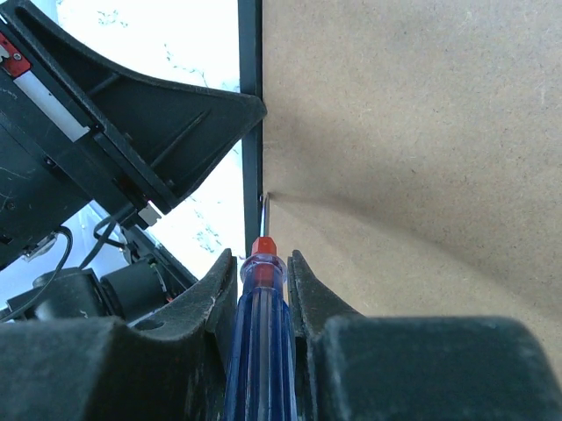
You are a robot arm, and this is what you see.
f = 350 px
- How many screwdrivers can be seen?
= There is one screwdriver.
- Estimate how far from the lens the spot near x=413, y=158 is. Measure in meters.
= 0.154
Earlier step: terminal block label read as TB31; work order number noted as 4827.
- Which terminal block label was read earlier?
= TB31
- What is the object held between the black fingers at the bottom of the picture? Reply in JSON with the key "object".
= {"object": "screwdriver"}
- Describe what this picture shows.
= A gripper with black fingers holds a blue and red screwdriver pointing at a black strip along the edge of a tan surface, with black robotic equipment on the left.
